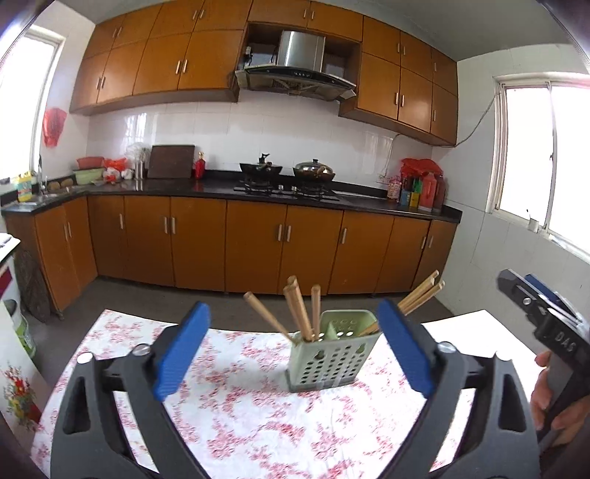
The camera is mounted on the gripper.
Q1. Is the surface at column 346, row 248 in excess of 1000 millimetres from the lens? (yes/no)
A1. yes

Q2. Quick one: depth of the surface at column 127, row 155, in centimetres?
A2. About 149.7 centimetres from the camera.

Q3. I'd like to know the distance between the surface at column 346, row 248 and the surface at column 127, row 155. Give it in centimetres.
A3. I'd say 199.6 centimetres.

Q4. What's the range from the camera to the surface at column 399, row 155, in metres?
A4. Roughly 1.956 metres from the viewpoint.

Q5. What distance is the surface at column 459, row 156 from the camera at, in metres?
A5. It's about 1.608 metres away.

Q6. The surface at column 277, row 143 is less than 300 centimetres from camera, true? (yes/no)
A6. yes

